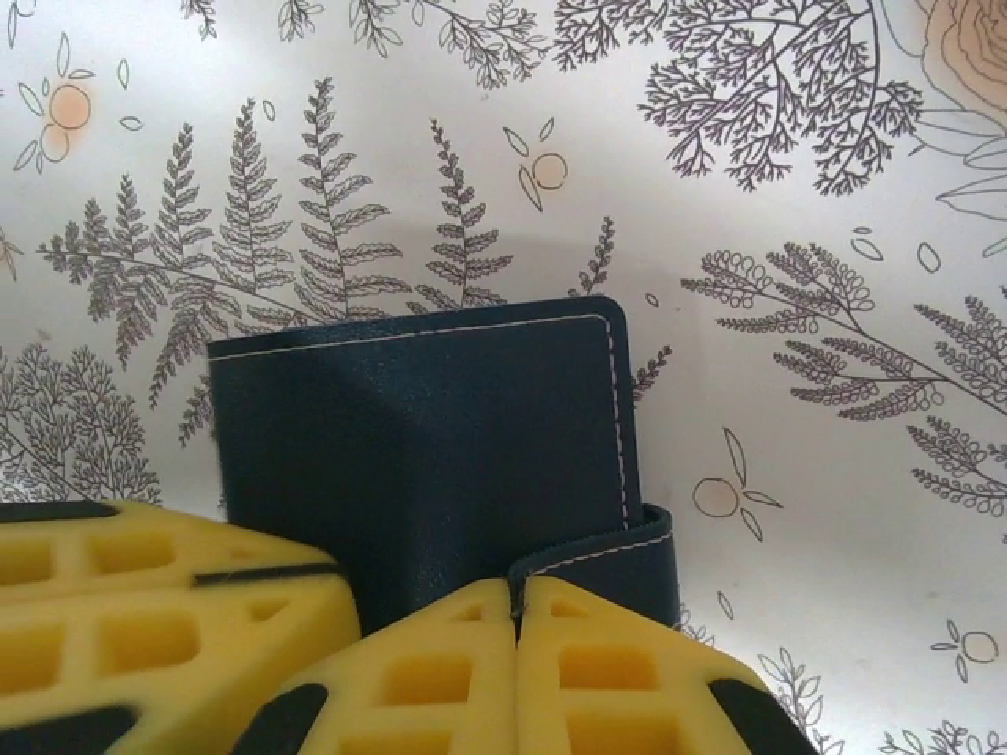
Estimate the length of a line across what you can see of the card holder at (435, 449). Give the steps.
True size ≈ 7.3 cm
Edge pixels: (225, 492), (635, 448)
Apparent size = √((635 − 225)² + (492 − 448)²) = 412 px
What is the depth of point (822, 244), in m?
0.11
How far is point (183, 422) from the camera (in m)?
0.15
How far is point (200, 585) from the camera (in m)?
0.08
